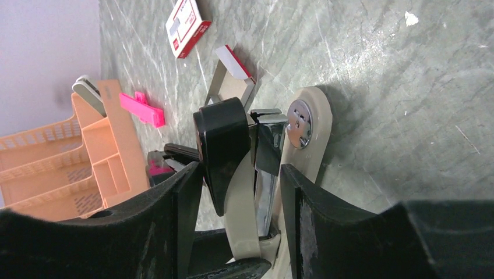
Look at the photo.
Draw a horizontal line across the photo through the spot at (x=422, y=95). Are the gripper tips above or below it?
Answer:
Below.
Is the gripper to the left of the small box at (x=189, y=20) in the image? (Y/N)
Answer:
N.
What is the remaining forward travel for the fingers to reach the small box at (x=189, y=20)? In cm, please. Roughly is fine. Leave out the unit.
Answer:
14
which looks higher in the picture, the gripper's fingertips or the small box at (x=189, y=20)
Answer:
The small box at (x=189, y=20).
